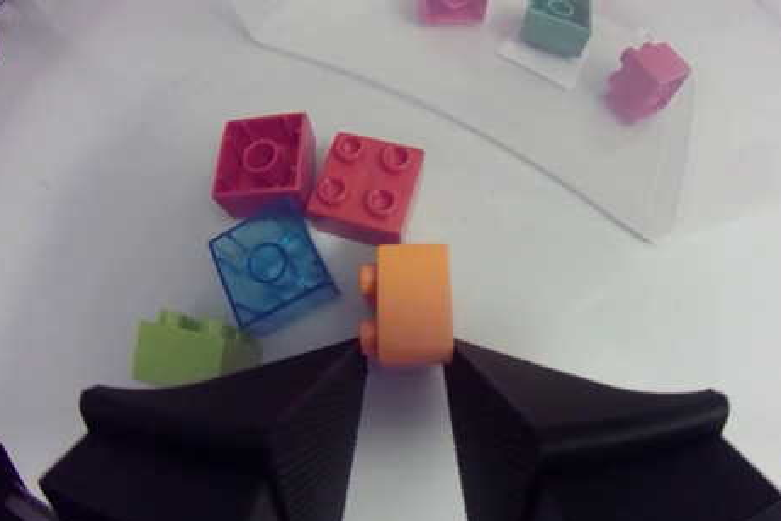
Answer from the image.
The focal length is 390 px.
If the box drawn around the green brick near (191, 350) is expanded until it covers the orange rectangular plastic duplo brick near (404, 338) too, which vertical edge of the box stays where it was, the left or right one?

left

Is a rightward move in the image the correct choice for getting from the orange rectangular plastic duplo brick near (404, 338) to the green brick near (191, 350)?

no

